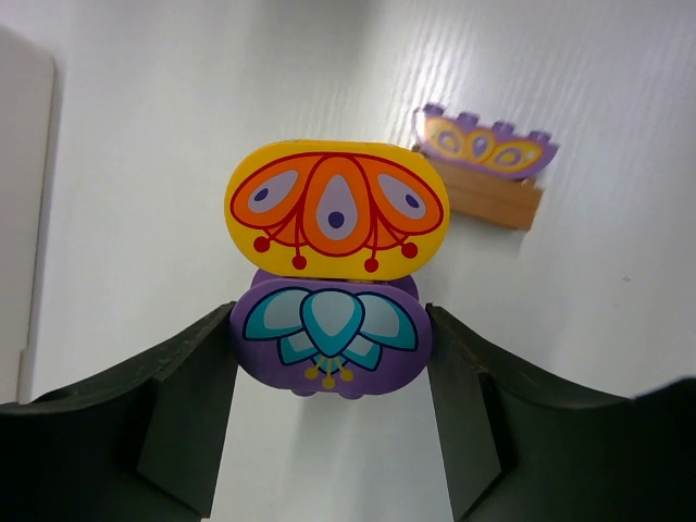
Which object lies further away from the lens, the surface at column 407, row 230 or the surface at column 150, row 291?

The surface at column 150, row 291

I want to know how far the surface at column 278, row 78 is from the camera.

Roughly 227 mm

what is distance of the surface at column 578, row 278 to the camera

Roughly 207 mm

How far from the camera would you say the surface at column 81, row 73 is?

Roughly 253 mm

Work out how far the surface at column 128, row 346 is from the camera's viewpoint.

Roughly 266 mm

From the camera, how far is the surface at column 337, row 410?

Roughly 240 mm

